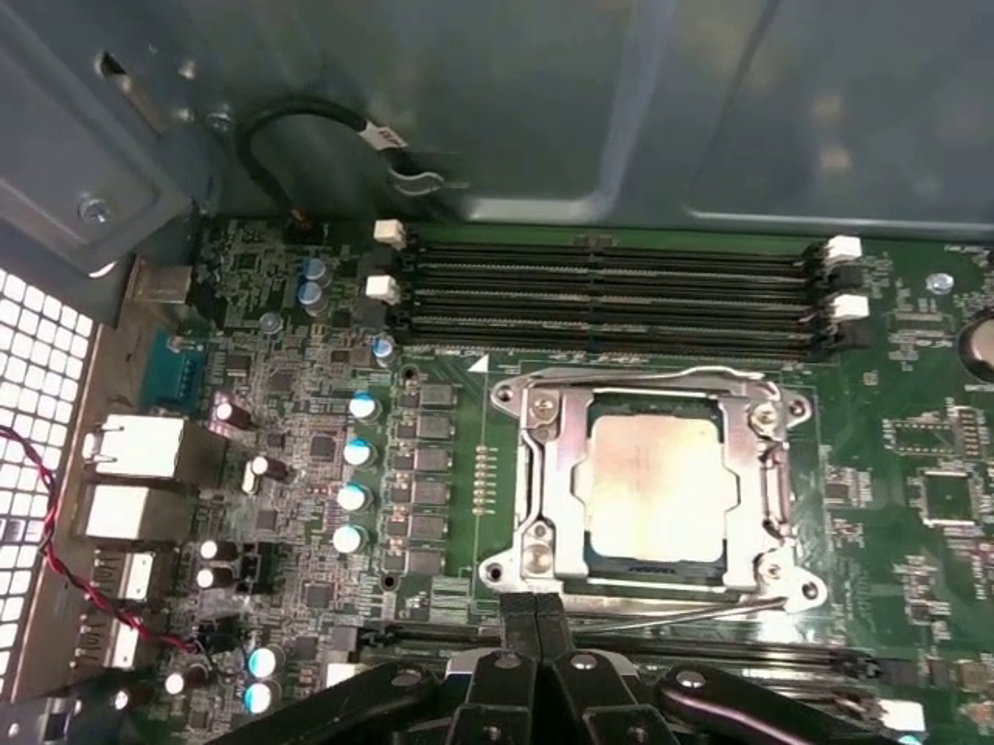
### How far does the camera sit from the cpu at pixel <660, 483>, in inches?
That's 7in.

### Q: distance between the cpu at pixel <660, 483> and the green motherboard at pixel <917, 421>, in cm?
Around 9cm.

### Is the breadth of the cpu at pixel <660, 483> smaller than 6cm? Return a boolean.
True

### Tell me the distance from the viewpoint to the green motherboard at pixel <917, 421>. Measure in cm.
About 20cm.

